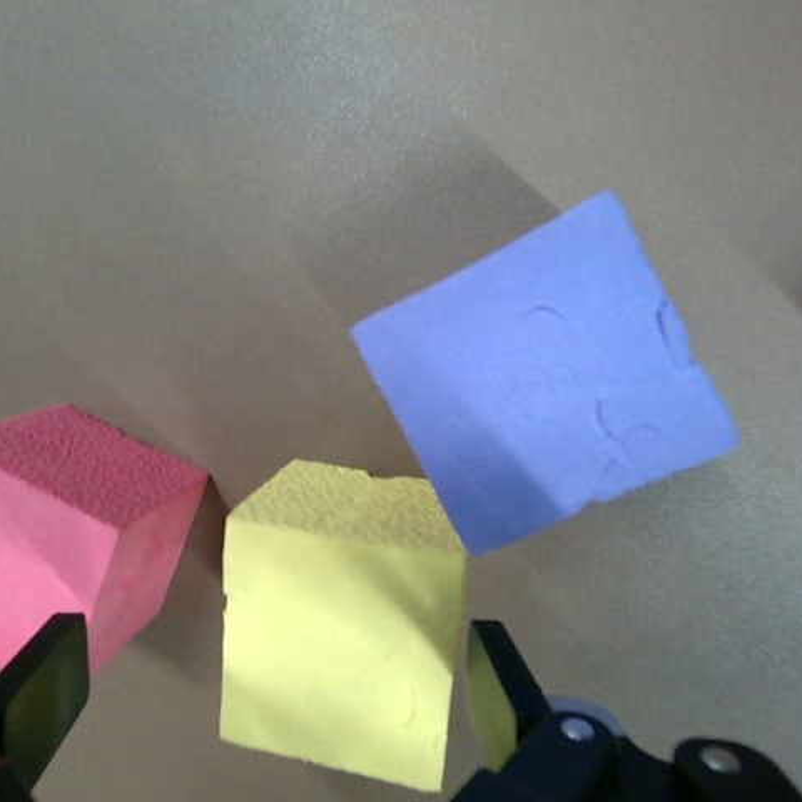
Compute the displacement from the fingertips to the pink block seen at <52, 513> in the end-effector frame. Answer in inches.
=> left 2.4 in, up 1.3 in and forward 0.4 in
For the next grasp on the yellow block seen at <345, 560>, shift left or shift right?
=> right
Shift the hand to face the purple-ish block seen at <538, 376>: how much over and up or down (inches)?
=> right 2.2 in and up 2.8 in
